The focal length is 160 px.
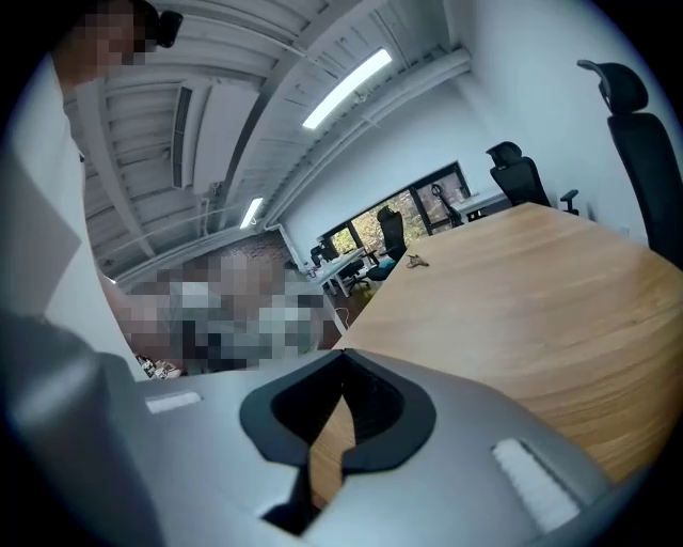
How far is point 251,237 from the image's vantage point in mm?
4179

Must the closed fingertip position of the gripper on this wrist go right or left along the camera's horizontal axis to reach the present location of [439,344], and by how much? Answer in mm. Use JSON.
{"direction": "right", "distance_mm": 177}

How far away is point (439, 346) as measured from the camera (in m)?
0.24

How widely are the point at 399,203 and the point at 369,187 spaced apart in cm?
66.3

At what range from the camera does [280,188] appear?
3.65 meters

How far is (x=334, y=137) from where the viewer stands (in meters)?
2.10

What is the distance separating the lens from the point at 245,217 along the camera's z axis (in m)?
2.91

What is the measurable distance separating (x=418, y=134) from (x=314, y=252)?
10.846ft

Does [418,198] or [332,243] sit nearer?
[418,198]

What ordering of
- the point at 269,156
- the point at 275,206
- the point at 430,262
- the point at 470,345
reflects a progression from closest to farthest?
the point at 470,345
the point at 430,262
the point at 269,156
the point at 275,206

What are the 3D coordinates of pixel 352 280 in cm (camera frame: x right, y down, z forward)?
(19.4, 17.3, 324.0)

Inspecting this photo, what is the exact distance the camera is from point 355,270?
3.09 metres

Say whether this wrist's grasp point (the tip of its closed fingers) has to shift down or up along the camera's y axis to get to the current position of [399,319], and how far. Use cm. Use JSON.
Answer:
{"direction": "down", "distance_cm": 6.7}

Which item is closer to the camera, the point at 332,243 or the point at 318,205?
the point at 318,205

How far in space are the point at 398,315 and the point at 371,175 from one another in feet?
10.24

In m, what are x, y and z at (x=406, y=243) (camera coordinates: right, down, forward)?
(1.300, -0.596, 3.181)

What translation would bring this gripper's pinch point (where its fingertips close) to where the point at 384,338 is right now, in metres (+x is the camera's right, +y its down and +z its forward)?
(0.101, 0.097, 0.239)

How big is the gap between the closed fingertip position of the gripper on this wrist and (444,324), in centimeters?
28.3

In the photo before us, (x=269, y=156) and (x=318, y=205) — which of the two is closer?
(x=269, y=156)

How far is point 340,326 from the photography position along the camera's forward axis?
1690 mm

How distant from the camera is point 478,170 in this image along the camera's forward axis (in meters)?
1.78

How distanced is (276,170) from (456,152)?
3297 millimetres

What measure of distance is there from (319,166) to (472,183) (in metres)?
2.57

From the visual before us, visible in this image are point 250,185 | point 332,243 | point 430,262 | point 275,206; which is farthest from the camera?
point 332,243

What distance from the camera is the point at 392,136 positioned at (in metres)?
2.25

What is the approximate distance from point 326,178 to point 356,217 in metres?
1.12

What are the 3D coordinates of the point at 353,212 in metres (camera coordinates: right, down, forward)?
(0.231, -1.296, 3.366)
